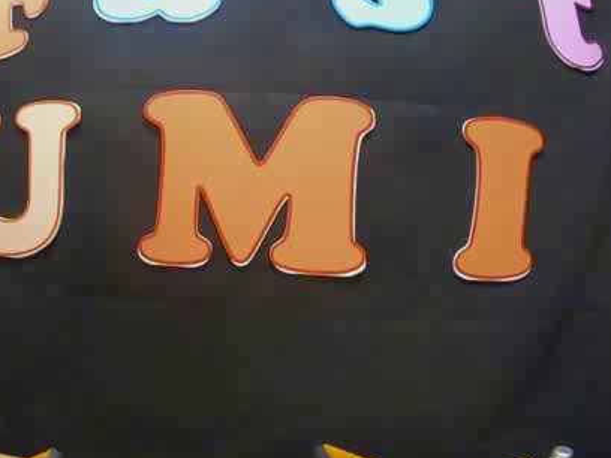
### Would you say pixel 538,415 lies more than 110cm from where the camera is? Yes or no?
no

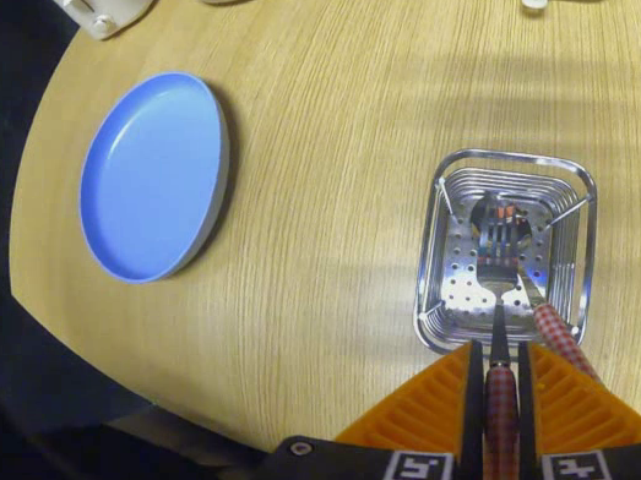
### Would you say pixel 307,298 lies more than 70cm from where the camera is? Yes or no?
no

